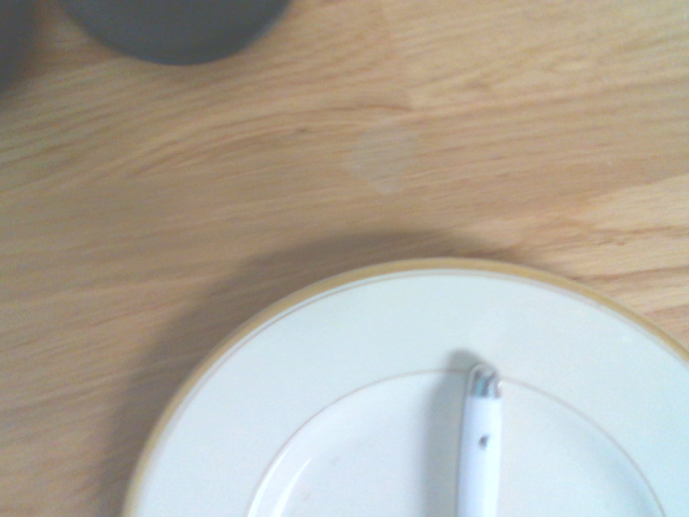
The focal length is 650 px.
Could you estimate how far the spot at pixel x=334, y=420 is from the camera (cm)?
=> 25.0
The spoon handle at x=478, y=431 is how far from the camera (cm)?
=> 24.4
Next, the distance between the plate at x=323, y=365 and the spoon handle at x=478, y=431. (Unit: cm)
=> 6.2
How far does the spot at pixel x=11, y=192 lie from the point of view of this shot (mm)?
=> 269
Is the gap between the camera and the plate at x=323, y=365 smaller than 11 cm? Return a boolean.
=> false
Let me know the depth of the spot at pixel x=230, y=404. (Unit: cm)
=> 24.2
